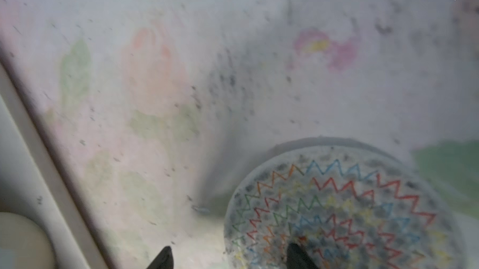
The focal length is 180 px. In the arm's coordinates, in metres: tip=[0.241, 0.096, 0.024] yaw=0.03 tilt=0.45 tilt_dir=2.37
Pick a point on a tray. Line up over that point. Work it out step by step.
Tray: pixel (22, 139)
Spot straight below the gripper: (232, 240)
Gap right in the image ≈ -0.160 m
Gap up in the image ≈ 0.053 m
Image right, in the arm's axes = (cos(yaw), sin(yaw)) = (cos(0.03), sin(0.03)) = (1.000, 0.030)
Image up, in the arm's axes = (-sin(yaw), cos(yaw)) = (-0.030, 1.000)
Move = gap right × image right + gap up × image up = -0.160 × (1.000, 0.030) + 0.053 × (-0.030, 1.000) = (-0.162, 0.048) m
New position = tip + move = (0.241, 0.096) + (-0.162, 0.048) = (0.079, 0.144) m
Distance to move = √((-0.162)² + 0.048²) = 0.169 m
Lined up before the move (within 0.02 m)? 0.169 ≥ 0.02, so no
